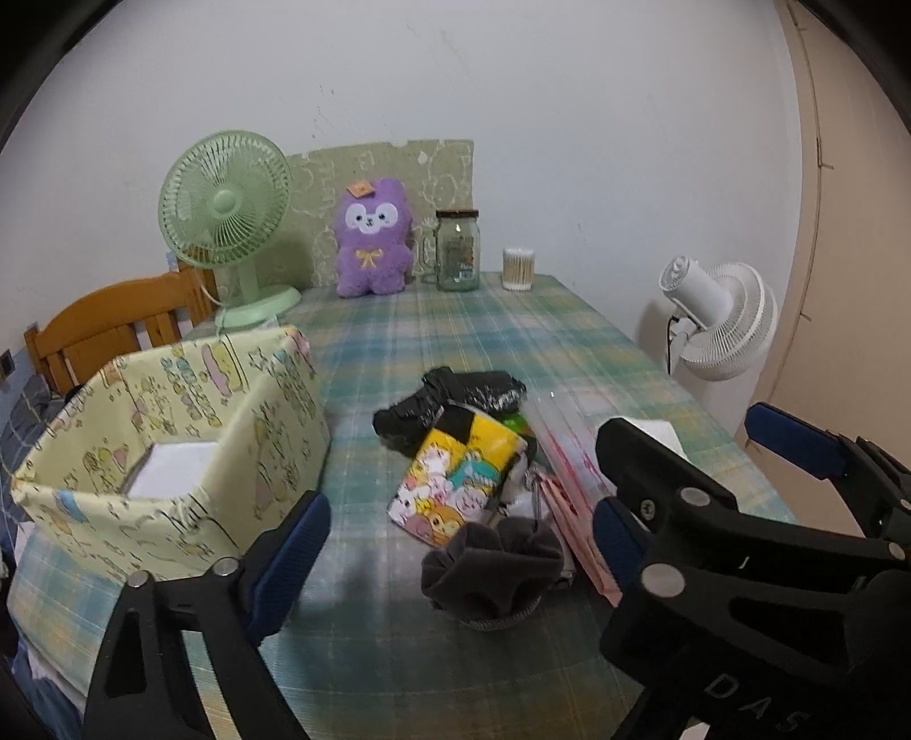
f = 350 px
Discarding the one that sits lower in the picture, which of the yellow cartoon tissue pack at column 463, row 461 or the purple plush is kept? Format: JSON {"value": "the purple plush"}
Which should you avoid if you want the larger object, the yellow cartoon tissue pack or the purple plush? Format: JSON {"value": "the yellow cartoon tissue pack"}
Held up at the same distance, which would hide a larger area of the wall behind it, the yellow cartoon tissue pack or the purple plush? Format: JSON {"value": "the purple plush"}
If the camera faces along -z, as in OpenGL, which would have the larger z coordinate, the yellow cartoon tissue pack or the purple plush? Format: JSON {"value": "the yellow cartoon tissue pack"}
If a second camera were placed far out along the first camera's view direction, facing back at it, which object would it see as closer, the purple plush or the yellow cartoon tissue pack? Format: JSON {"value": "the purple plush"}
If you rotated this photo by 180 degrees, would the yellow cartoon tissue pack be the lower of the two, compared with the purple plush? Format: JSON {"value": "no"}
